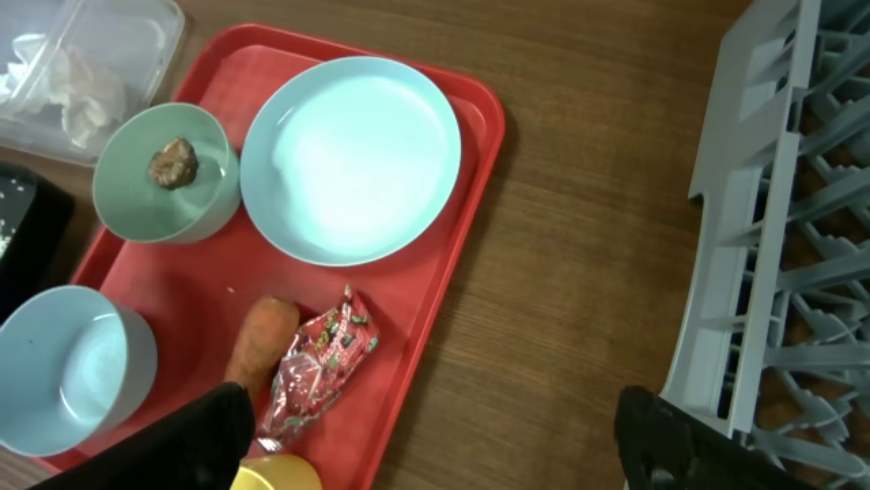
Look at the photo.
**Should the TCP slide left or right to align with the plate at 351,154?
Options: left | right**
left

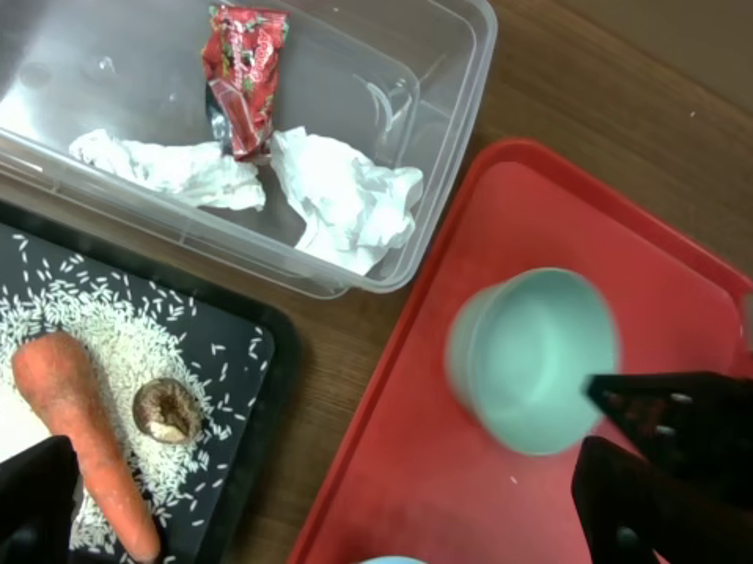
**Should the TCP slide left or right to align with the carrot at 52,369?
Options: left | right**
left

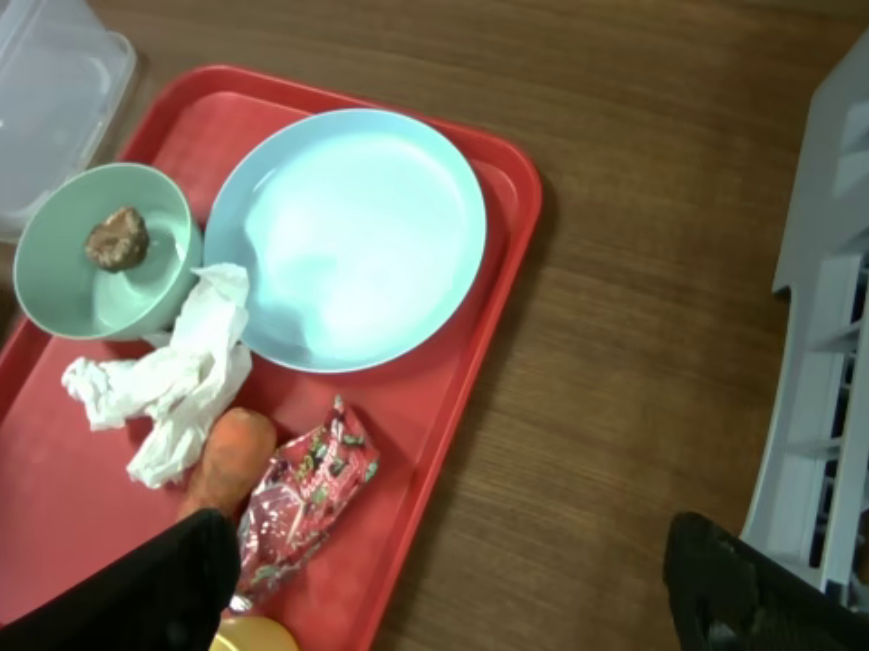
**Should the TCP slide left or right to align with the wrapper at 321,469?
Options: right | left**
left

